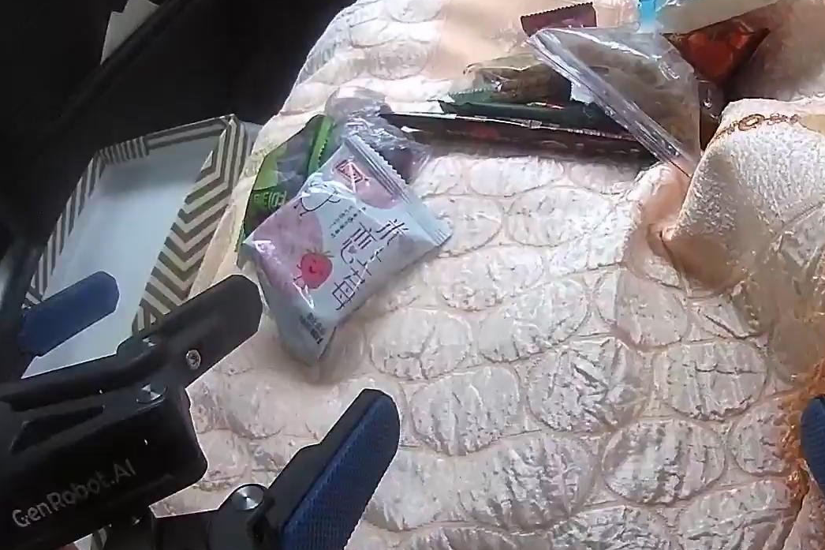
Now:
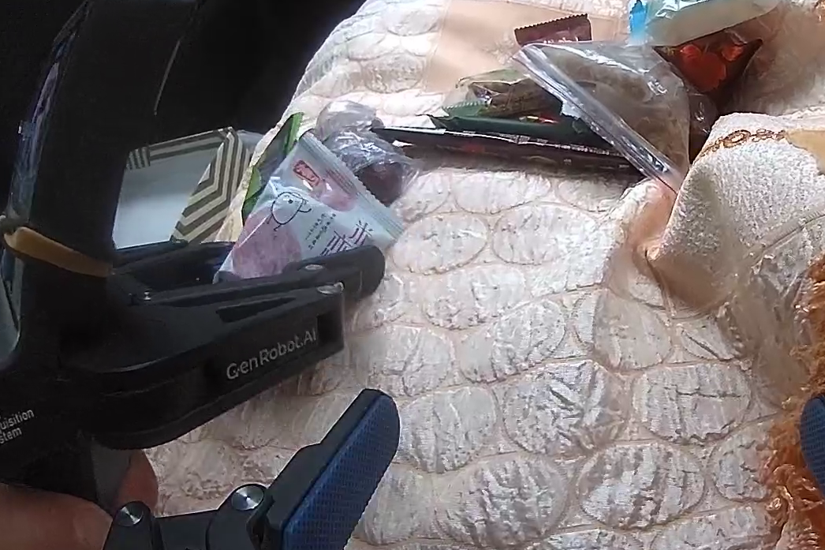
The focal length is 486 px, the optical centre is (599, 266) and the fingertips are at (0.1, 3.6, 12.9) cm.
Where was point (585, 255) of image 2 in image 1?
[604, 235]
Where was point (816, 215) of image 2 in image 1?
out of view
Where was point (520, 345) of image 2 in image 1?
[542, 323]
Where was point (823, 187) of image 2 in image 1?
out of view
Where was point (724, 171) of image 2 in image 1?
[741, 152]
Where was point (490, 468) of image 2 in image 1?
[515, 447]
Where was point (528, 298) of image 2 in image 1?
[546, 278]
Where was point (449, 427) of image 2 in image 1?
[471, 407]
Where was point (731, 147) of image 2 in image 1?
[746, 129]
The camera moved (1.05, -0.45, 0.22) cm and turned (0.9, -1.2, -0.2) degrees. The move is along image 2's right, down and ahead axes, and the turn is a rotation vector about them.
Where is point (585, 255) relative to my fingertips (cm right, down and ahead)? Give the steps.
Same point in image 1: (604, 235)
Lens distortion: small
With the camera's turn undone = (604, 235) rotated by (-0.9, 1.2, 0.2) degrees = (614, 243)
Shift in x = 614 − 585 = 29 px
Pixels from centre = 614 − 599 = 15 px
Depth = (focal length × move right − pixels from centre × move ahead) / shift = (486 × 1.05 − 15 × 0.22) / 29 = (510.3 − 3.3) / 29 = 507 / 29 = 17.5 cm
Right of the camera = (x − centre x) × depth / focal length = (585 − 599) × 17.5 / 486 = -0.5 cm
Down from the camera = (y − centre y) × depth / focal length = (255 − 266) × 17.5 / 486 = -0.4 cm
From the fingertips = (right, down, depth) − fingertips = (-0.5, -0.4, 17.5) − (0.1, 3.6, 12.9) = (-0.6, -4.0, 4.6) cm
Between the fingers? no
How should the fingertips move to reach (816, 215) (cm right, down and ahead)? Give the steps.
Same point in image 1: out of view, so can't triangulate
Depth by eye ≈ 11.5 cm
Right of the camera ≈ 5.6 cm
Down from the camera ≈ -1.3 cm
From the fingertips = (right, down, depth) − fingertips = (5.6, -1.3, 11.5) − (0.1, 3.6, 12.9) = (5.5, -4.9, -1.4) cm
Between the fingers? no
